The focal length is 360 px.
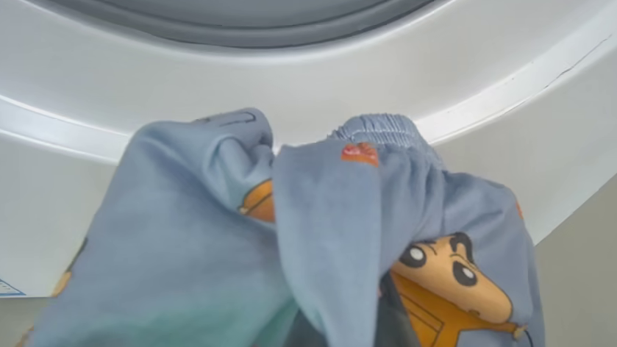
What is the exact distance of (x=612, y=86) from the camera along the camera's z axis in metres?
0.184

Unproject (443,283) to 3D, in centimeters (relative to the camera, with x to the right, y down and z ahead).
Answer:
(3.4, 2.8, 8.7)

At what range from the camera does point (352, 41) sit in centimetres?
18.7

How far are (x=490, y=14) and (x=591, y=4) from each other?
5.1 centimetres

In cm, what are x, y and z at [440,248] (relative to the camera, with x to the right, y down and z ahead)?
(3.5, 2.0, 9.1)

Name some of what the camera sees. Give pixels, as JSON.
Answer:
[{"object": "clothes", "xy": [304, 240]}]

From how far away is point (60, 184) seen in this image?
238 mm

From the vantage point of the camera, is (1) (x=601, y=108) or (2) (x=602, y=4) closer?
(2) (x=602, y=4)

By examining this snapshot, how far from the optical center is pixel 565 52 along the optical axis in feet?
0.578

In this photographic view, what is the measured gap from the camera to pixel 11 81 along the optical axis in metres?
0.196

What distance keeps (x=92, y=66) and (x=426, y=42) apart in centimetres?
16.8

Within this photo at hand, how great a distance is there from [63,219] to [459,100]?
0.274 meters

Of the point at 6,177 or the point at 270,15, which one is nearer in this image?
the point at 270,15

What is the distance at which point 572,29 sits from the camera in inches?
6.70

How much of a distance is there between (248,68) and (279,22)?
0.031 m

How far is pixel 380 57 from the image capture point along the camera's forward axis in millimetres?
193

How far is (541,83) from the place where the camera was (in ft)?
0.611

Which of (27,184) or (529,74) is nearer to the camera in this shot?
(529,74)
